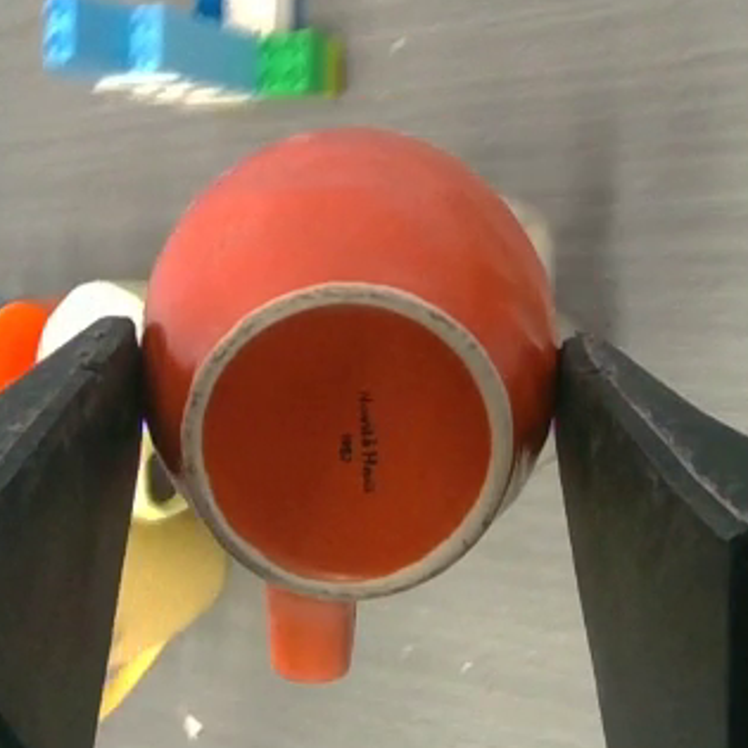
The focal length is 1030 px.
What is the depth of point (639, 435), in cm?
10.4
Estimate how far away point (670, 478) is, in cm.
9.3
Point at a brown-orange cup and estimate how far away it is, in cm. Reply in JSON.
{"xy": [345, 290], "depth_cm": 11.7}
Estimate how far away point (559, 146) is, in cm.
49.3
